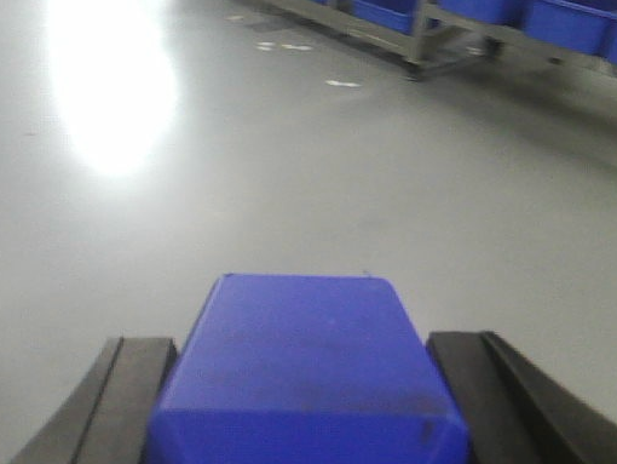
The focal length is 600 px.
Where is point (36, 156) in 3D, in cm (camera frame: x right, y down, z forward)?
(-100.0, -27.7, 218.7)

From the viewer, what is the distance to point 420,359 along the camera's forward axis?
10.4 cm

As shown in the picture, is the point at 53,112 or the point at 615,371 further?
the point at 53,112

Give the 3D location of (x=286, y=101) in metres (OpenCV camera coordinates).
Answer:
(-0.106, -0.612, 2.765)

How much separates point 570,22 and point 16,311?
222.2 centimetres

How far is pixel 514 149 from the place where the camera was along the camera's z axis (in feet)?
8.162

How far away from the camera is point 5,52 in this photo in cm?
303.4

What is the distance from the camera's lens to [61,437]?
0.298 feet

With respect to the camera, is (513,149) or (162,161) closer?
(162,161)

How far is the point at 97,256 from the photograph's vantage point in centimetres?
174.2

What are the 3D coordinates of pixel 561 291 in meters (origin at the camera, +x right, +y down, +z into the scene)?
(0.730, 0.170, 1.750)

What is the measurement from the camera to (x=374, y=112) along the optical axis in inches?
106.82

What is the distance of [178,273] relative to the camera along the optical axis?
170.1 cm

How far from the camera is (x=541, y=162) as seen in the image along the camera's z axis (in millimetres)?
2402

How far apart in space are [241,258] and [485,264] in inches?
29.18

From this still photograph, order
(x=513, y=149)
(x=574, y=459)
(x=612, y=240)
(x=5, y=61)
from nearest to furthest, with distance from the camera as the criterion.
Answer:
(x=574, y=459), (x=612, y=240), (x=513, y=149), (x=5, y=61)

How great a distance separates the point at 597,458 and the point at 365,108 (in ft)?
9.002

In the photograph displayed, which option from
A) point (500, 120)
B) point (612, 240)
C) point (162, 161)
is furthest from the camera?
point (500, 120)

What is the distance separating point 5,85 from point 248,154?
1.258 m

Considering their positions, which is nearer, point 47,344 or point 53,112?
point 47,344

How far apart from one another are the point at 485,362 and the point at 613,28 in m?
2.553

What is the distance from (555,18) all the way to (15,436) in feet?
7.728

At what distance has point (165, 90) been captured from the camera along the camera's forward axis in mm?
2780
